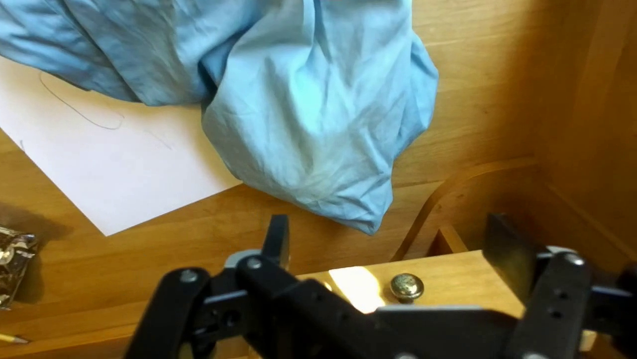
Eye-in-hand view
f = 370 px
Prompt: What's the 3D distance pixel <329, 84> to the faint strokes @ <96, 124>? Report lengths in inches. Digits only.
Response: 9.5

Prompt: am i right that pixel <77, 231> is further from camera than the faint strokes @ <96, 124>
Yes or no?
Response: yes

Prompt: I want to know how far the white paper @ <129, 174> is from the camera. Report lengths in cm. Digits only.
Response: 38.7

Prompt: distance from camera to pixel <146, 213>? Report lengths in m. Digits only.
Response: 0.416

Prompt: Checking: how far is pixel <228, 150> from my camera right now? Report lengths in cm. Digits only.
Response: 30.6

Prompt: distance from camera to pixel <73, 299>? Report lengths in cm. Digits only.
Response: 47.4

